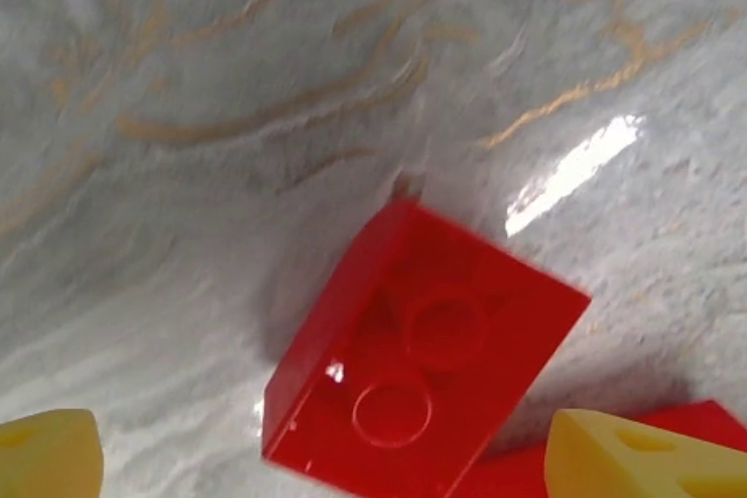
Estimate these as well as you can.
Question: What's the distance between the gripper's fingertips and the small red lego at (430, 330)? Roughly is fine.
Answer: About 2 cm.

